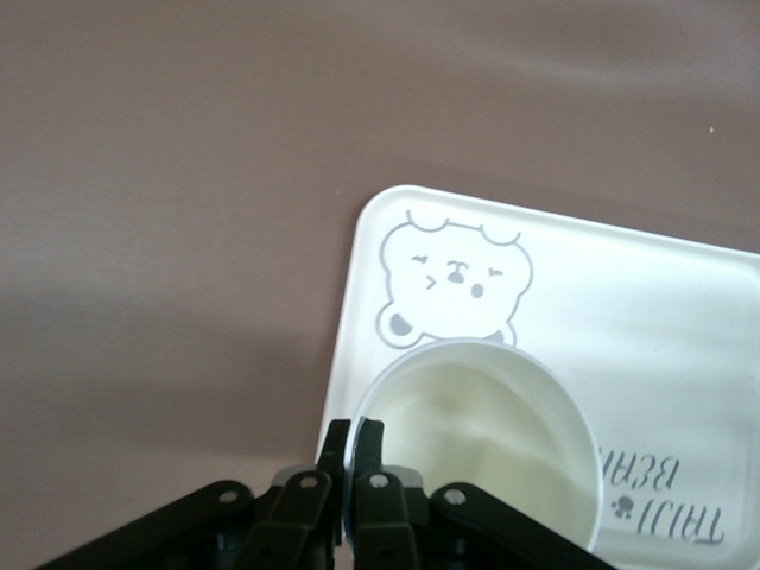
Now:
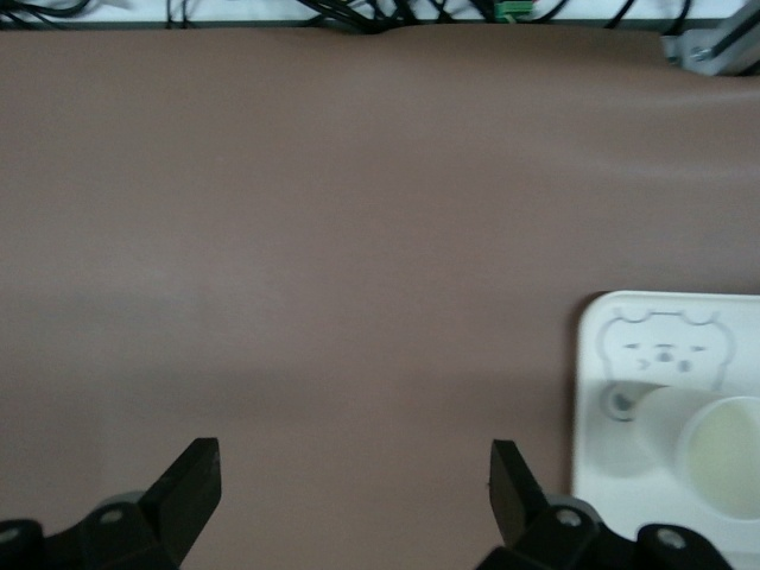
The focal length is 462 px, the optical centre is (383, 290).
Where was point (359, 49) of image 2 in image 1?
out of view
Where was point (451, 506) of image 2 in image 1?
[167, 436]
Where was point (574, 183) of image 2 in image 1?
[379, 59]
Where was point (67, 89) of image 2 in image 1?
out of view
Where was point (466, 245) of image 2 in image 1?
[237, 108]
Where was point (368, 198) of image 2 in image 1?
[120, 29]
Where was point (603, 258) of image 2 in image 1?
[402, 151]
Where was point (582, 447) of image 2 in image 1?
[343, 374]
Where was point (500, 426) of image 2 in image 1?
[246, 339]
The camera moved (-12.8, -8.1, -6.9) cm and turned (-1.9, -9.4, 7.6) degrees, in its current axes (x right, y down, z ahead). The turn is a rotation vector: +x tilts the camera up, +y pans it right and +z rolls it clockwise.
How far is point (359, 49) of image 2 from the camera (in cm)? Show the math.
In image 1: out of view, so can't triangulate
Estimated depth ≈ 38.5 cm
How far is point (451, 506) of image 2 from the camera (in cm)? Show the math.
In image 1: (167, 436)
Lens distortion: small
Corrected for the turn = (167, 436) rotated by (1.9, 9.4, -7.6) degrees = (273, 432)
Parallax in x = 273 - 451 = -178 px
Pixels from centre = 273 - 383 = -110 px
Depth = (focal length * move right - pixels from centre * move ahead) / parallax = (462 * (-12.8) - (-110) * (-6.9)) / (-178) = (-5913.6 - 759) / (-178) = -6672.6 / (-178) = 37.5 cm
